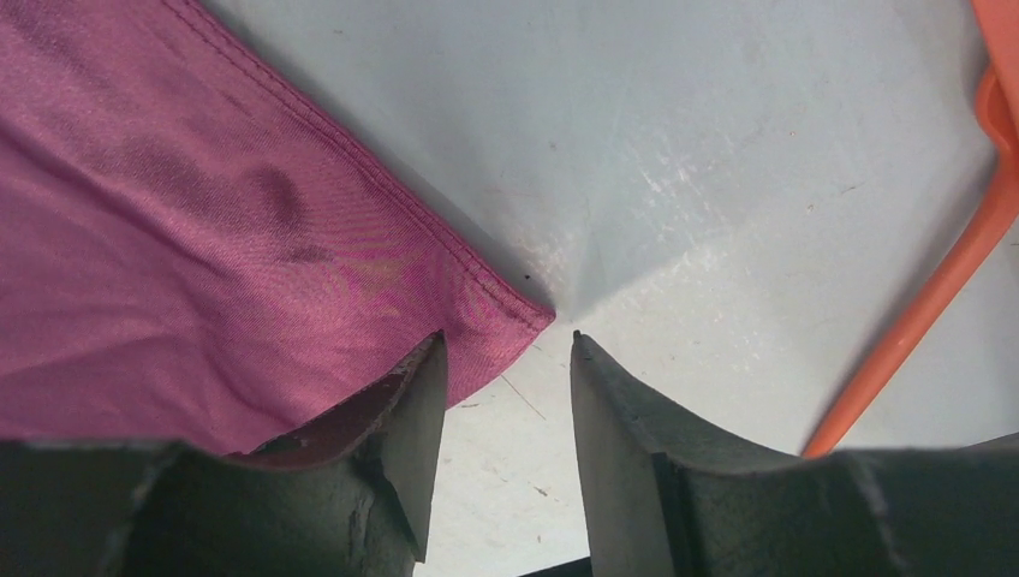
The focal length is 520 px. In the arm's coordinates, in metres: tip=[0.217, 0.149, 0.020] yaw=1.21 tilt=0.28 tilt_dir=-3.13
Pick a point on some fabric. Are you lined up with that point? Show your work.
Fabric: pixel (231, 271)
Where the gripper would land: (512, 322)
Gap right in the picture ≈ -0.083 m
Gap up in the picture ≈ 0.014 m
Picture right, in the arm's axes = (cos(yaw), sin(yaw)) = (cos(1.21), sin(1.21)) = (0.353, 0.936)
Picture up, in the arm's axes = (-sin(yaw), cos(yaw)) = (-0.936, 0.353)
Move = gap right × picture right + gap up × picture up = -0.083 × (0.353, 0.936) + 0.014 × (-0.936, 0.353) = (-0.042, -0.073) m
Goal = tip + move = (0.217, 0.149) + (-0.042, -0.073) = (0.175, 0.076) m
Distance to move = √((-0.042)² + (-0.073)²) = 0.084 m
Lined up (within 0.02 m)? 0.084 ≥ 0.02, so no
